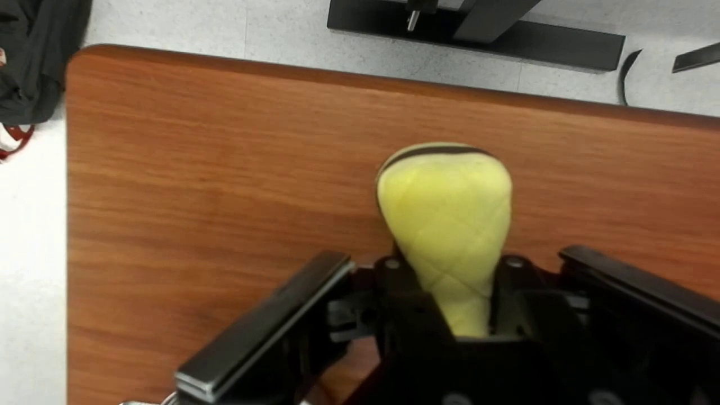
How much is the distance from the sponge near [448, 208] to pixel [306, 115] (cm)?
9.5 cm
